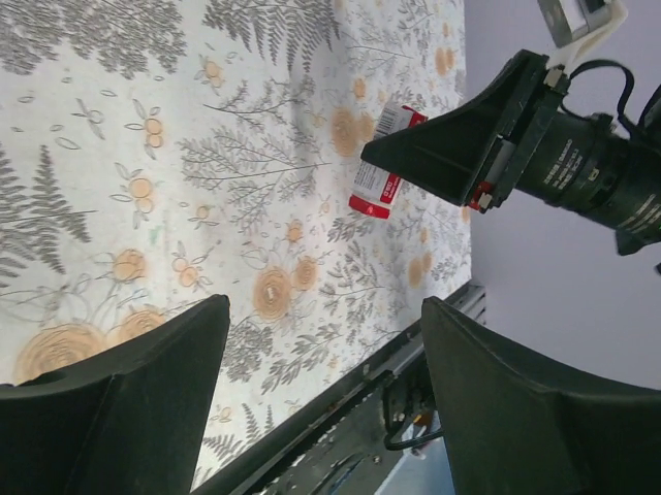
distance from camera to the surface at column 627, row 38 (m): 0.583
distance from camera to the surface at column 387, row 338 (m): 0.471
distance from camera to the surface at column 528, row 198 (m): 0.699
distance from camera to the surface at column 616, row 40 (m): 0.590
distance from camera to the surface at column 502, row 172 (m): 0.257
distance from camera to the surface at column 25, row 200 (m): 0.181
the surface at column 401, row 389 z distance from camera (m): 0.481
